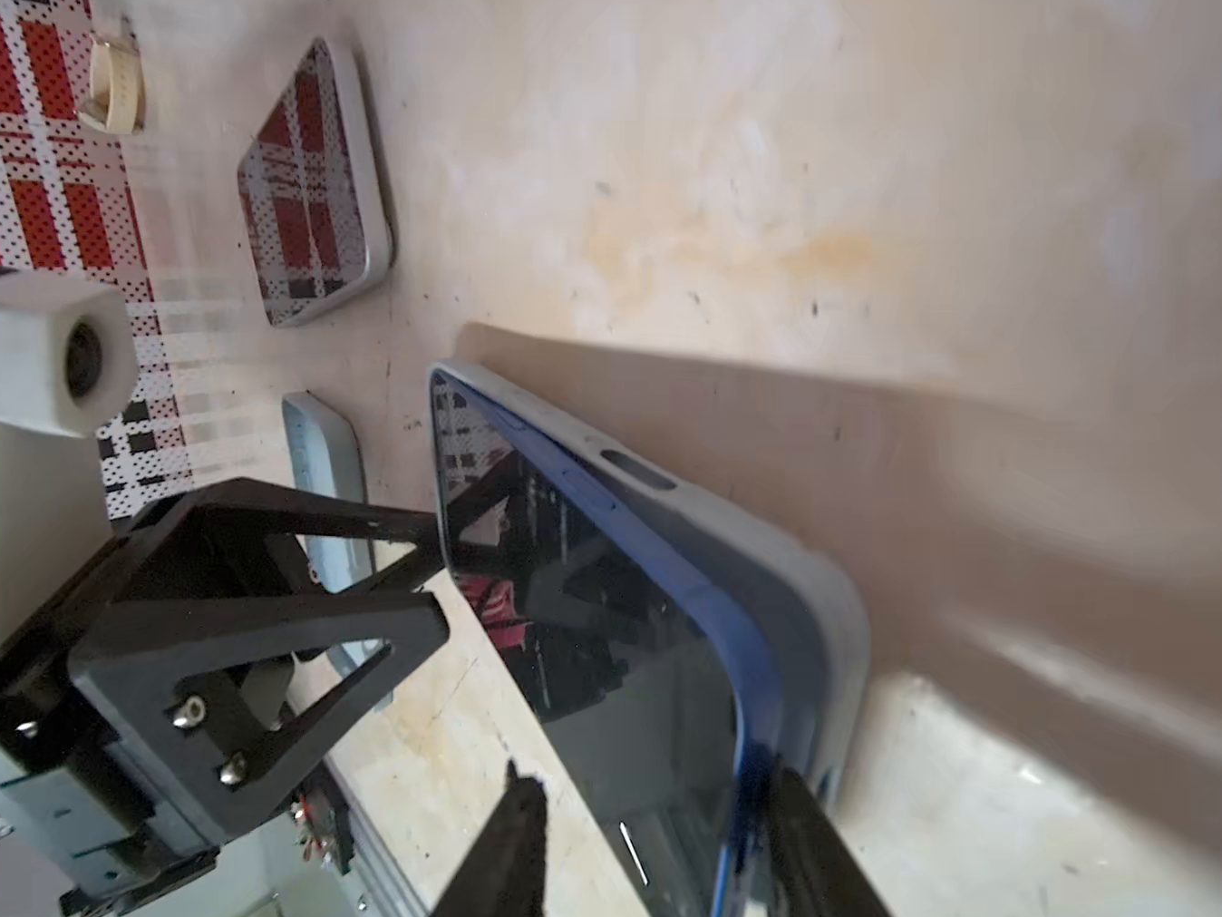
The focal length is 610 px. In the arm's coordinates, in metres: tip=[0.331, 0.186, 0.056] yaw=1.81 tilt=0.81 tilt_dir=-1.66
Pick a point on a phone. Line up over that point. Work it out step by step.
Phone: at (684, 787)
Spot straight below the gripper: (690, 788)
Offset right in the picture ≈ -0.001 m
Offset up in the picture ≈ -0.001 m
Picture right, in the arm's axes = (cos(yaw), sin(yaw)) = (cos(1.81), sin(1.81)) = (-0.237, 0.972)
Picture up, in the arm's axes = (-sin(yaw), cos(yaw)) = (-0.972, -0.237)
Move = offset right × picture right + offset up × picture up = -0.001 × (-0.237, 0.972) + (-0.001) × (-0.972, -0.237) = (0.001, -0.001) m
Target = tip + move = (0.331, 0.186) + (0.001, -0.001) = (0.332, 0.185) m
Length of the move = √(0.001² + (-0.001)²) = 0.001 m
Lined up before the move (within 0.02 m)? 0.001 < 0.02, so yes
